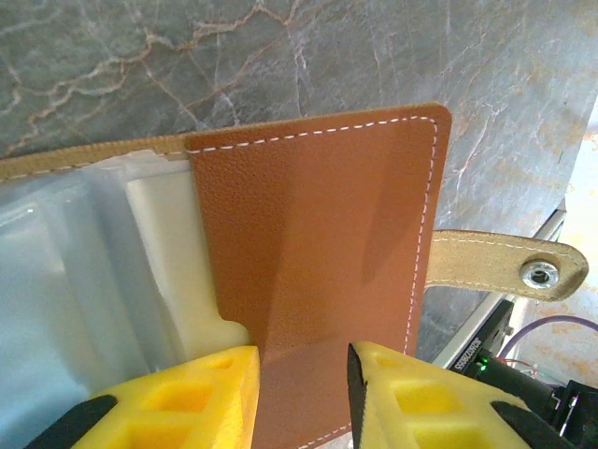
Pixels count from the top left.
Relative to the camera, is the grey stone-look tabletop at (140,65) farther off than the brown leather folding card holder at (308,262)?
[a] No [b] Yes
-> [a] No
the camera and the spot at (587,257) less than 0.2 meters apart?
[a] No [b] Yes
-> [a] No
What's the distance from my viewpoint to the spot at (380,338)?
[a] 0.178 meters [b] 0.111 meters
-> [b] 0.111 meters
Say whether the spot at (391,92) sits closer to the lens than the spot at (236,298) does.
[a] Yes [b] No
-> [b] No
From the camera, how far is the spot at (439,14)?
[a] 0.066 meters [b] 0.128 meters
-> [b] 0.128 meters
